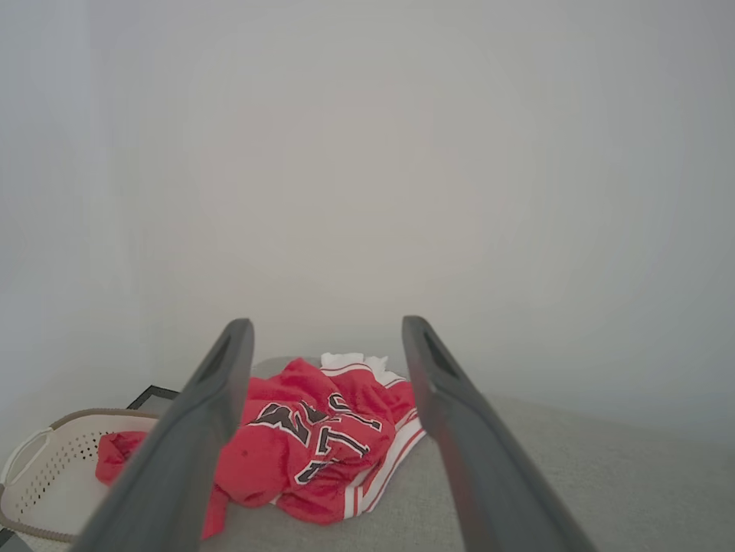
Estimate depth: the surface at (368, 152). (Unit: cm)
About 59.5 centimeters

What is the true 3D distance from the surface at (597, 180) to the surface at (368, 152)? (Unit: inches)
About 13.0 inches

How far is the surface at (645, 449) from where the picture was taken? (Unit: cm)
About 45.4 centimeters

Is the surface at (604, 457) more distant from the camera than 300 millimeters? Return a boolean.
True

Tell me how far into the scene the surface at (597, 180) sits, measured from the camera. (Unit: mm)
About 558 millimeters

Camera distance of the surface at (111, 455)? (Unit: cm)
About 61.1 centimeters

